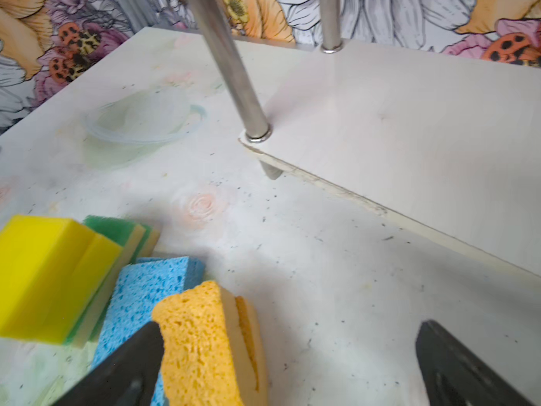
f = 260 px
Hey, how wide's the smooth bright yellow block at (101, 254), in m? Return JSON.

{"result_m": 0.027}

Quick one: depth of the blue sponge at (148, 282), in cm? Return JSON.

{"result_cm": 25.5}

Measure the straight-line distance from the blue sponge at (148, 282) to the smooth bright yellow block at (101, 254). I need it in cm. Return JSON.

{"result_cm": 4.8}

